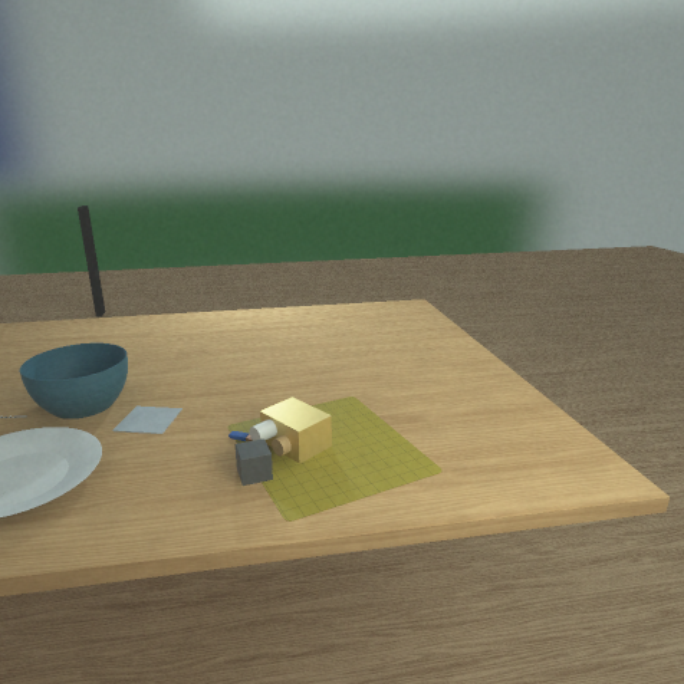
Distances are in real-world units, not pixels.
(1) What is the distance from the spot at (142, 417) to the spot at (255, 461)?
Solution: roughly 30.7 cm
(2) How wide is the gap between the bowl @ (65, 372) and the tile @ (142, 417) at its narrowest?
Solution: roughly 3.9 cm
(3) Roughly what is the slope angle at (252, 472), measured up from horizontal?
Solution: roughly 90°
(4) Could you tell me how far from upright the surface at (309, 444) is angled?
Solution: roughly 0°
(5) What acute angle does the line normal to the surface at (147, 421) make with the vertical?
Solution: roughly 0°
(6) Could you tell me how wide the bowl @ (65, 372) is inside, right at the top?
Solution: roughly 17.6 cm
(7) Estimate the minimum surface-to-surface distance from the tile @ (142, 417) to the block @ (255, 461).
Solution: roughly 18.0 cm
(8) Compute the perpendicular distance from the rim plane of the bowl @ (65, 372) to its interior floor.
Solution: roughly 8.8 cm
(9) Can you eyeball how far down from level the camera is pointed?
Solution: roughly 21°
